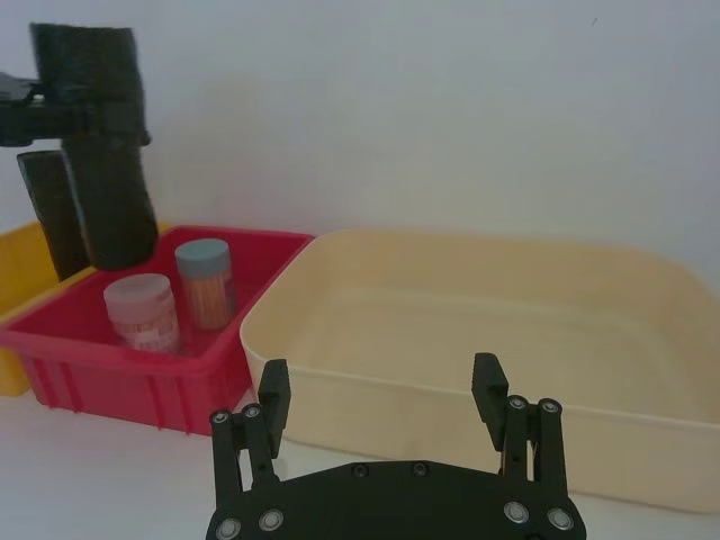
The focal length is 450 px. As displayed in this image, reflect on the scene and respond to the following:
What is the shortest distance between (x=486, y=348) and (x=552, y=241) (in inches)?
5.31

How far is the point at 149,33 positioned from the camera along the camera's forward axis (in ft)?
1.536

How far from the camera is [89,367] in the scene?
0.314 m

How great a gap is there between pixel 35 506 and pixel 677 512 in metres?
0.397

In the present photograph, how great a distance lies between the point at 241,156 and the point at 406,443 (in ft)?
1.199

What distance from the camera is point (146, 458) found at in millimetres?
307

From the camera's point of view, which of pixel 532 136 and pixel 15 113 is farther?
pixel 532 136

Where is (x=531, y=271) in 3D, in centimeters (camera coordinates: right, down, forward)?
(18.1, 0.3, 46.8)

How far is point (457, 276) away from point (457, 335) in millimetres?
75

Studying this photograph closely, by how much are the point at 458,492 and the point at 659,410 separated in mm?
330

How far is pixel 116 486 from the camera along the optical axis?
0.287 m

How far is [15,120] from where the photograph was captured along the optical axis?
25.0 centimetres

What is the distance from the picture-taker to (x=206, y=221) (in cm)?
54.7

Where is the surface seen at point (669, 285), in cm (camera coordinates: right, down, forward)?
(29.3, 1.5, 41.6)

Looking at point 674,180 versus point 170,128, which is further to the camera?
point 170,128

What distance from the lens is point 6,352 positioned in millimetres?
343

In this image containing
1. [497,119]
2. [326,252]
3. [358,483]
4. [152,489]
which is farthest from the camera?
[326,252]

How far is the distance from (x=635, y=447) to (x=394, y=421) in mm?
136

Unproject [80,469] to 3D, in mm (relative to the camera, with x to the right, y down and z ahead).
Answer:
(-191, 137, 299)

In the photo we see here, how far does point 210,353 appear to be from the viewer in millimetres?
305

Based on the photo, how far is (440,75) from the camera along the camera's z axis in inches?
16.88

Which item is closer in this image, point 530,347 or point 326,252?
point 530,347

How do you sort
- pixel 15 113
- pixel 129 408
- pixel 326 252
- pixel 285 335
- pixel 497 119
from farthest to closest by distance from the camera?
pixel 326 252
pixel 497 119
pixel 285 335
pixel 129 408
pixel 15 113
